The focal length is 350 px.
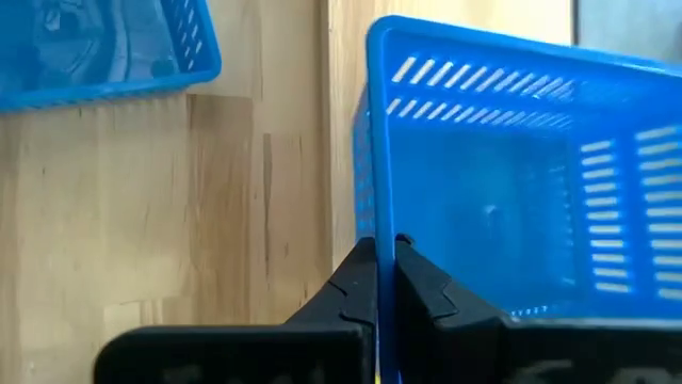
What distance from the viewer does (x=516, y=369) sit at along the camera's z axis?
3.8 centimetres

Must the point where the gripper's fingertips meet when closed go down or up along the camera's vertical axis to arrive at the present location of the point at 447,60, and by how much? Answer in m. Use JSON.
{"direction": "up", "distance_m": 0.066}

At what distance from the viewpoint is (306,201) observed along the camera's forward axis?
23.1 cm

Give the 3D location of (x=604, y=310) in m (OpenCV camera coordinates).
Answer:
(0.145, 0.066, 0.191)

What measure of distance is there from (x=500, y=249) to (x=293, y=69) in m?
0.167

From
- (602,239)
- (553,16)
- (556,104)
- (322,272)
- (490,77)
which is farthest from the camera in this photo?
(553,16)

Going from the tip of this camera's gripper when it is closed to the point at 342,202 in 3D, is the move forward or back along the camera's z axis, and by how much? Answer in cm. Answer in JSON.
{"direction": "forward", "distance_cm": 8.2}

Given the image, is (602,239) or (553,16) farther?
(553,16)

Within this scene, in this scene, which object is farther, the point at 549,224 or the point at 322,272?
the point at 322,272

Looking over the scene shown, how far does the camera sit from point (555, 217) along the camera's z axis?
0.199 metres

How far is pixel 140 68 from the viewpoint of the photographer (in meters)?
0.191

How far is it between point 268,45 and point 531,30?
0.198 metres

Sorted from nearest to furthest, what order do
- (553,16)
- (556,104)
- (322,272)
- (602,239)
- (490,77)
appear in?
(490,77)
(556,104)
(602,239)
(322,272)
(553,16)

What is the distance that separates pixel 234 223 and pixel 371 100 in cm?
14.7

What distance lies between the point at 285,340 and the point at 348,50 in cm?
18.5

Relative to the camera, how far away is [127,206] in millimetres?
190

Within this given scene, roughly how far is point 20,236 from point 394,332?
197 mm

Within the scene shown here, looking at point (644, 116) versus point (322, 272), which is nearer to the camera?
point (644, 116)

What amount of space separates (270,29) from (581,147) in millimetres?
203

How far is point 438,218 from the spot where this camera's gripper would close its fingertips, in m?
0.079

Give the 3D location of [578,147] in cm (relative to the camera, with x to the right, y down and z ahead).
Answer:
(13.7, -2.7, 20.2)

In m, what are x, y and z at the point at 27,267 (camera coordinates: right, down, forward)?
(-0.162, 0.037, 0.173)

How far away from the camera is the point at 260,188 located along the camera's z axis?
0.219m

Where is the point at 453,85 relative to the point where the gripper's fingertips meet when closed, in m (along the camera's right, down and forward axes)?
(0.033, -0.063, 0.032)

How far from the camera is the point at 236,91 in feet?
0.696

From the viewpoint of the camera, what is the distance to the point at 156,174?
0.195 m

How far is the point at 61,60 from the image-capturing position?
0.580 ft
